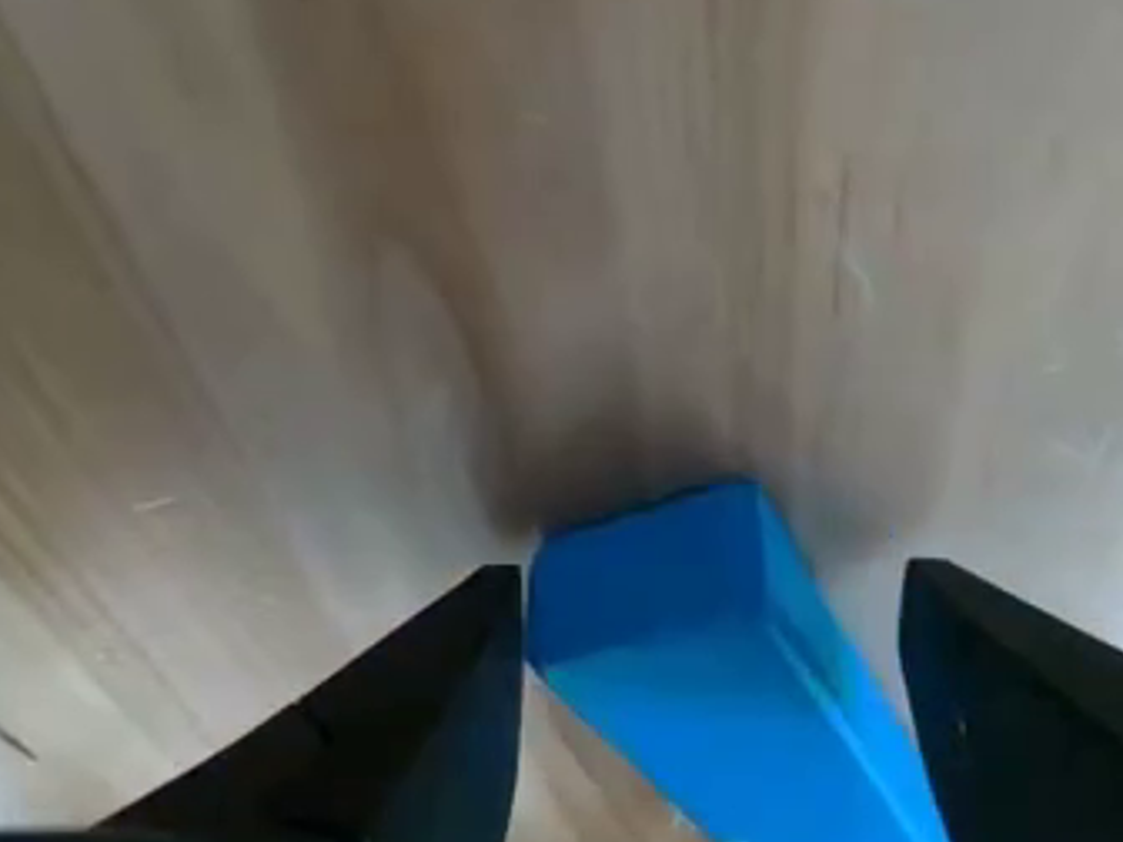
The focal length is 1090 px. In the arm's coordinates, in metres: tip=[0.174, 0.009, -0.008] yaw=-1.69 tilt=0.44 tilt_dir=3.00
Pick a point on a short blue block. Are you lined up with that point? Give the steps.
Short blue block: at (700, 666)
Spot straight below the gripper: (729, 604)
Gap right in the picture ≈ -0.004 m
Gap up in the picture ≈ 0.005 m, ignoring height (the point only appears below the landing spot because of the viewpoint)
Picture right, in the arm's axes = (cos(yaw), sin(yaw)) = (cos(-1.69), sin(-1.69)) = (-0.119, -0.993)
Picture up, in the arm's axes = (-sin(yaw), cos(yaw)) = (0.993, -0.119)
Move = gap right × picture right + gap up × picture up = -0.004 × (-0.119, -0.993) + 0.005 × (0.993, -0.119) = (0.005, 0.003) m
Goal = tip + move = (0.174, 0.009) + (0.005, 0.003) = (0.179, 0.012) m
Length of the move = √(0.005² + 0.003²) = 0.006 m
Lined up (within 0.02 m)? 0.006 < 0.02, so yes
